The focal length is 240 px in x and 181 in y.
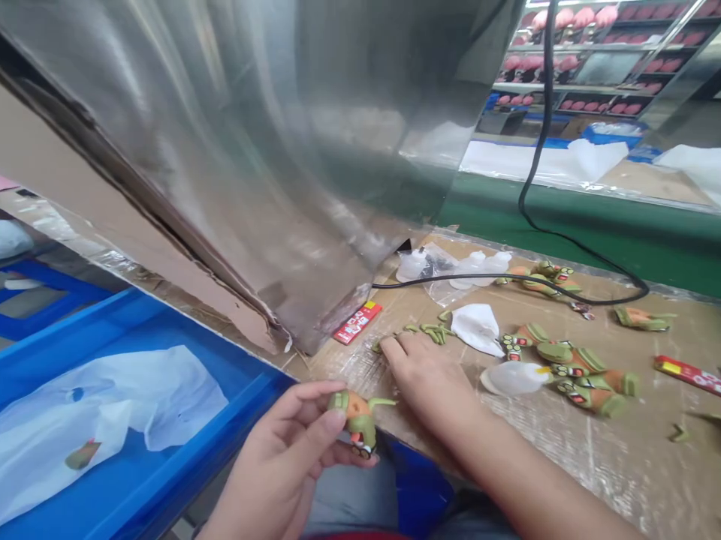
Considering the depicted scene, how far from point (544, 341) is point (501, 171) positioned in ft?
2.227

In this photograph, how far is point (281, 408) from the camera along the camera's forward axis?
0.617 ft

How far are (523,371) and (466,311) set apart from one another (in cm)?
12.5

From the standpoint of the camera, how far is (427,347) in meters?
0.252

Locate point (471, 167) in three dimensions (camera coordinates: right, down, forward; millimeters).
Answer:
(345, -422, 718)

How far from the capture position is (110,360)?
48.4 cm

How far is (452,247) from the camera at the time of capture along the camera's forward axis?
454 millimetres

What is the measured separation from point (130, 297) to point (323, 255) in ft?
1.590

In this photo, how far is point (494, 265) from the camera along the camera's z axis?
345 millimetres

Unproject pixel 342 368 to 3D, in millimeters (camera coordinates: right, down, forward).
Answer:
(-23, 161, 296)

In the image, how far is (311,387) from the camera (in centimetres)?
20.0

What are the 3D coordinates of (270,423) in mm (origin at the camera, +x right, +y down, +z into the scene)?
(-68, 153, 182)

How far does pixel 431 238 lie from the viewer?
475 millimetres

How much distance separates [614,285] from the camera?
0.398m

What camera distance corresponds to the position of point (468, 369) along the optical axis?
0.299 m

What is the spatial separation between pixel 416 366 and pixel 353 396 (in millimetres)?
74
